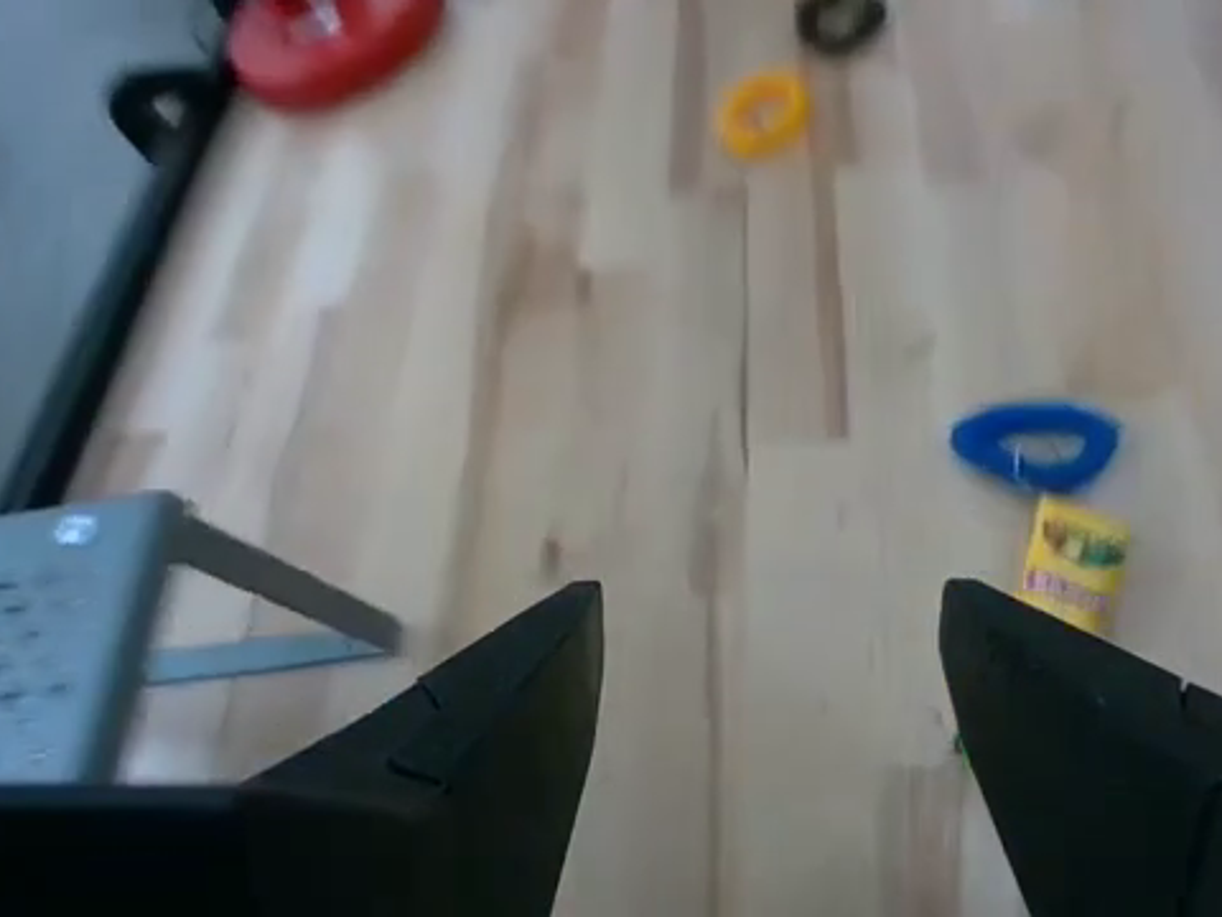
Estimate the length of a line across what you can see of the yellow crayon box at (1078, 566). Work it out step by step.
Actual size ≈ 3.1 cm
Edge pixels: (1026, 549), (1117, 580)
Size in pixels = sqrt((1117 - 1026)^2 + (580 - 549)^2) = 96 px
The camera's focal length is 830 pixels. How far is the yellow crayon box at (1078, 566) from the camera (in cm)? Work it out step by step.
Distance from the camera = focal length * actual size / size in pixels = 830 * 3.1 / 96 = 26.8 cm
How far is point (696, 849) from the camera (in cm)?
28.1
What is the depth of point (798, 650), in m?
0.305
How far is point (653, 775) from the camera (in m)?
0.295
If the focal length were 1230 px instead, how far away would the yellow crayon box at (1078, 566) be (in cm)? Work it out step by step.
Distance from the camera = focal length * actual size / size in pixels = 1230 * 3.1 / 96 = 39.7 cm
